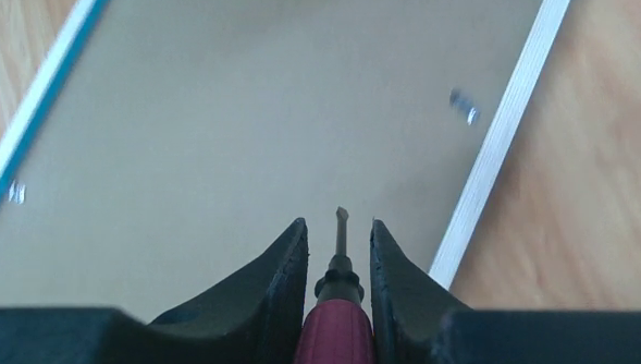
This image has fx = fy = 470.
Looking at pixel <337, 215> and pixel <284, 263>, the one further back is pixel <337, 215>.
From where the picture was taken, pixel <69, 157> is about 37 cm away.
Between pixel <498, 125> and pixel <354, 15>, the more distant from the lens is pixel <354, 15>.
Judging by eye, pixel <617, 196> is 27 cm from the camera.
Pixel <29, 108> has a depth from the camera of 38 cm.
